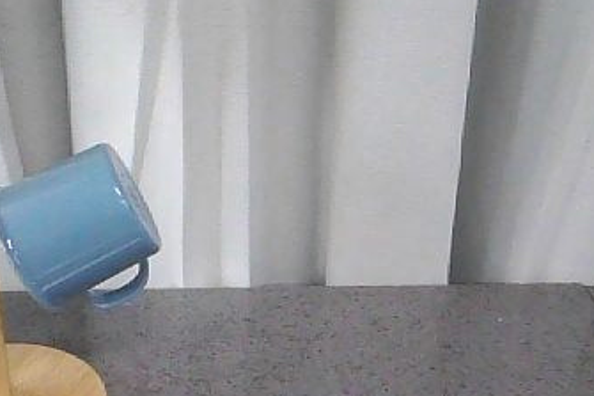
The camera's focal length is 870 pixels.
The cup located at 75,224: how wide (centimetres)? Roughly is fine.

8 centimetres

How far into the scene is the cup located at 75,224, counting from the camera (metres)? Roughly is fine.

0.45 metres

